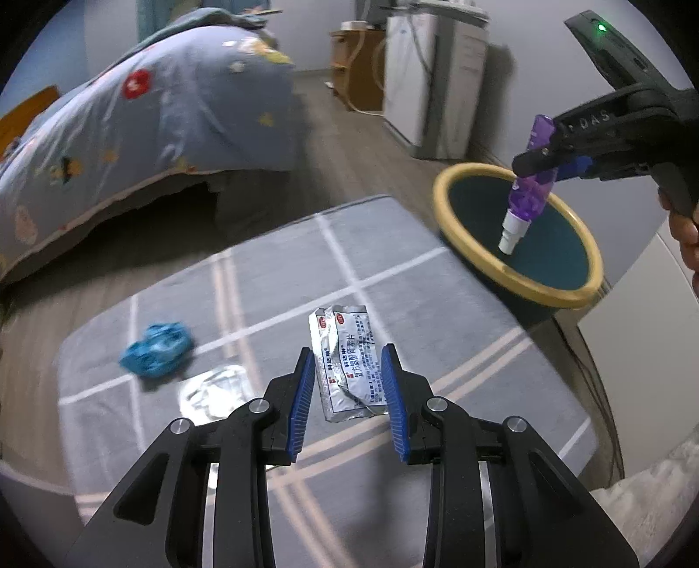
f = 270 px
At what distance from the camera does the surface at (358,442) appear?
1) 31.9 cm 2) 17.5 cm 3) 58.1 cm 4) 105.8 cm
2

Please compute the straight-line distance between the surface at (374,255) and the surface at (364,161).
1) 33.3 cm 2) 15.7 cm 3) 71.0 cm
3

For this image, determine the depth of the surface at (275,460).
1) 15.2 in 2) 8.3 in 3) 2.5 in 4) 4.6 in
3

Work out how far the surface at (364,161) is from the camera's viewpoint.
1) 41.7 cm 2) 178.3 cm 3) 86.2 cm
3

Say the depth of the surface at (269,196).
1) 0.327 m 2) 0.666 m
2

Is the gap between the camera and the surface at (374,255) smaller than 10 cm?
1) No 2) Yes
1

